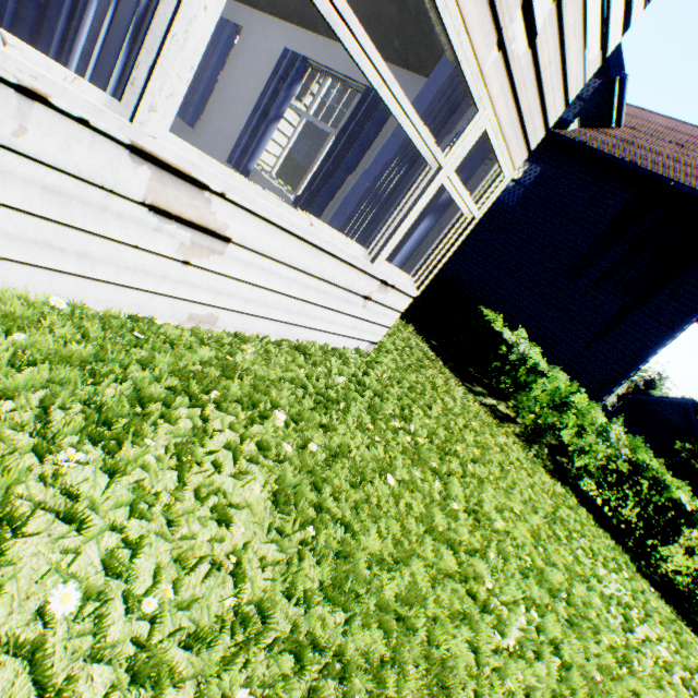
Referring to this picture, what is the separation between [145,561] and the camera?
128 centimetres

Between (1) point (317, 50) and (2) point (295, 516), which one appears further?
(1) point (317, 50)

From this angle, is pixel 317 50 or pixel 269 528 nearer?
pixel 269 528

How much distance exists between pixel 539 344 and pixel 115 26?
12.0 meters

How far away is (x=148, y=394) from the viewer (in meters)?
1.64

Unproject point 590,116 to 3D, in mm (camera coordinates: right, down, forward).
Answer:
(8193, -7897, 11836)

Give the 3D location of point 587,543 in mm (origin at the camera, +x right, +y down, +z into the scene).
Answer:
(3331, 2722, 4879)

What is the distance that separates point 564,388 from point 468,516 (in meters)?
5.43

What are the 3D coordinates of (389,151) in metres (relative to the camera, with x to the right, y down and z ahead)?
(0.36, -1.75, 3.09)

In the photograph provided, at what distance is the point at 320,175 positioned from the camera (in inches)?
213

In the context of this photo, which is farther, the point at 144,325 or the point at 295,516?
the point at 144,325

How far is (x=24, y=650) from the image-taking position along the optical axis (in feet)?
3.06

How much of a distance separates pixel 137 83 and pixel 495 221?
12.9 meters

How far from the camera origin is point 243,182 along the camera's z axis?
6.73 feet

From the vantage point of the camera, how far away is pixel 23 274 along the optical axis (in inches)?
65.6

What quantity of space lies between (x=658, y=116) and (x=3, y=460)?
21.0 meters

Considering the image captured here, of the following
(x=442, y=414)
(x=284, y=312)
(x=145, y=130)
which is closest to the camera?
(x=145, y=130)

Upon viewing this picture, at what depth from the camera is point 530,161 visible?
38.9ft

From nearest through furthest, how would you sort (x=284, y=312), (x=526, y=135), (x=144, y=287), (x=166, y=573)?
(x=166, y=573), (x=144, y=287), (x=284, y=312), (x=526, y=135)

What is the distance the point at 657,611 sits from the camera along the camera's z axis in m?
4.80

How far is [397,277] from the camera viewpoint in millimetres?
3721

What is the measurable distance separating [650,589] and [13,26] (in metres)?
8.80

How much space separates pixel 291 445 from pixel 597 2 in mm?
4104
